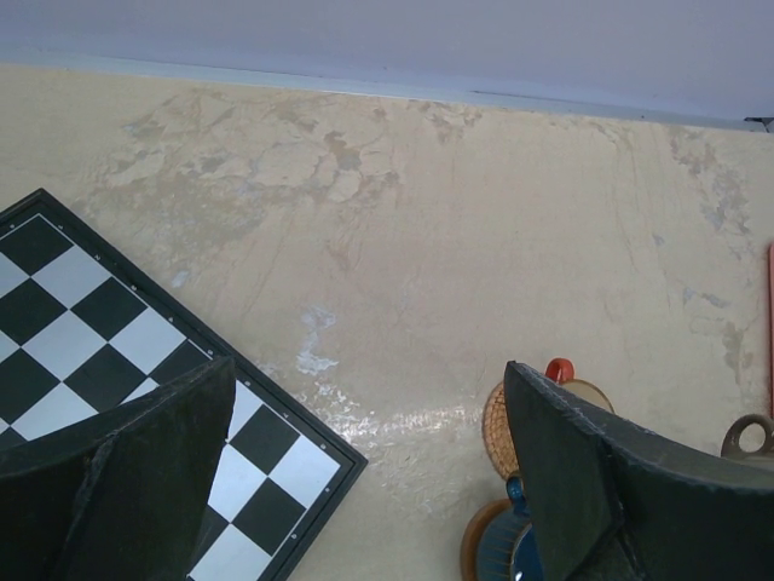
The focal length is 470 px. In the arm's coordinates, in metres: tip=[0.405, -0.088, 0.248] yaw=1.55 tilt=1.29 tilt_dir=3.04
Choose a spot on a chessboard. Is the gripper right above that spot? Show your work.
Chessboard: at (94, 335)
Where the gripper would land: (300, 450)
Error right in the picture ≈ -0.145 m
Error up in the picture ≈ 0.069 m
Picture right, in the arm's axes = (cos(yaw), sin(yaw)) = (cos(1.55), sin(1.55)) = (0.021, 1.000)
Picture up, in the arm's axes = (-sin(yaw), cos(yaw)) = (-1.000, 0.021)
Move = error right * picture right + error up * picture up = -0.145 * (0.021, 1.000) + 0.069 * (-1.000, 0.021) = (-0.072, -0.144) m
Goal = tip + move = (0.405, -0.088) + (-0.072, -0.144) = (0.333, -0.232) m
Distance to move = sqrt((-0.072)^2 + (-0.144)^2) = 0.161 m
Lined up (within 0.02 m)? 0.161 >= 0.02, so no
